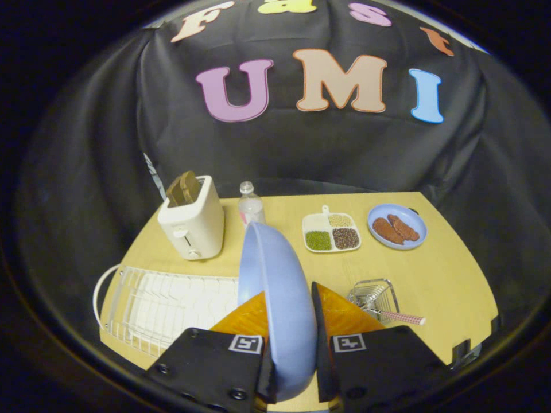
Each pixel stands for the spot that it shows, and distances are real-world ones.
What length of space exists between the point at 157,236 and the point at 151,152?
45.5 cm

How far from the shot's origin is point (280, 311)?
0.077 m

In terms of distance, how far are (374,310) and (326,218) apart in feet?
1.160

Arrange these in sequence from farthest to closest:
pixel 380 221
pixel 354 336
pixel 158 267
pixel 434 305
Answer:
pixel 380 221 > pixel 158 267 > pixel 434 305 > pixel 354 336

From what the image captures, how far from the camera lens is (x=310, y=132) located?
677 mm

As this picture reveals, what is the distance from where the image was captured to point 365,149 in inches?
27.04

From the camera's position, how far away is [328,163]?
2.495 feet

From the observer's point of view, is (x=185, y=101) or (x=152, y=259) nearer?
(x=152, y=259)

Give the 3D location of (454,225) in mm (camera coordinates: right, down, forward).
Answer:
(1044, 118, 726)

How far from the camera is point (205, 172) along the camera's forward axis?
819mm

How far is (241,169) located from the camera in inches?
32.09

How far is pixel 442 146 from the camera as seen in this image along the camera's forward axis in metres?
0.545

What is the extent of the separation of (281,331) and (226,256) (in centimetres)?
45.7

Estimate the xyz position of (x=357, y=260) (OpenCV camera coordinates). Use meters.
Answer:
(0.211, 0.163, 0.439)

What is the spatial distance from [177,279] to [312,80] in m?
0.838

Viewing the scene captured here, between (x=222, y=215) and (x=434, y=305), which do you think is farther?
(x=222, y=215)

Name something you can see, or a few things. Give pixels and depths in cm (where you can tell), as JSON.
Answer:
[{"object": "toaster", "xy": [193, 221], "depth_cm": 39.6}, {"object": "clear bottle", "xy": [251, 206]}, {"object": "table", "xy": [445, 269], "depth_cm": 34.1}, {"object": "blue plate", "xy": [275, 298], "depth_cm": 8.3}, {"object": "spoon", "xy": [396, 315], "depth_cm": 20.9}, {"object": "white wire dish rack", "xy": [169, 307]}]

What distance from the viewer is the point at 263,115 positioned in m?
0.646
